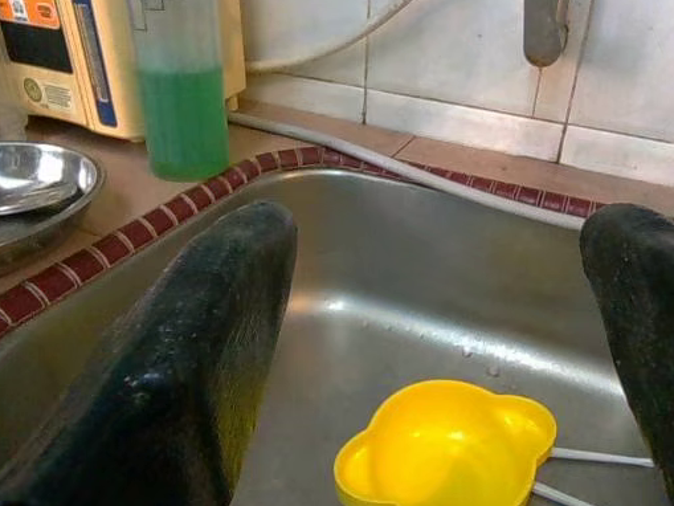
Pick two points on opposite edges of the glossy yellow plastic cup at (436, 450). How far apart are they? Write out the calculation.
Actual size ≈ 13.2 cm
Opposite edges: (339, 450), (551, 450)
Size in the image = 551 - 339 = 212 px
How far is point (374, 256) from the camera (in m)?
0.47
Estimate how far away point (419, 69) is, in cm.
48.7
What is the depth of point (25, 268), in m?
0.29
